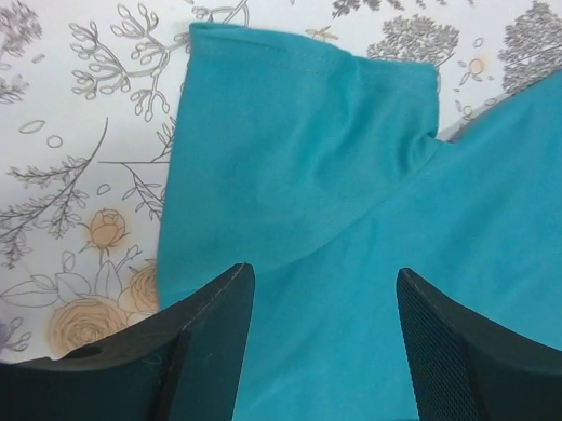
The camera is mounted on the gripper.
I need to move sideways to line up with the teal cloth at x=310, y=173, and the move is 0.7cm left.
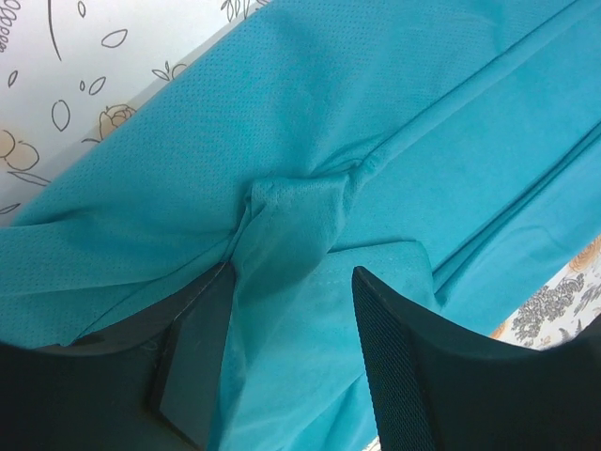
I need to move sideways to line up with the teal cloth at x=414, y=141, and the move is 5.9cm right.
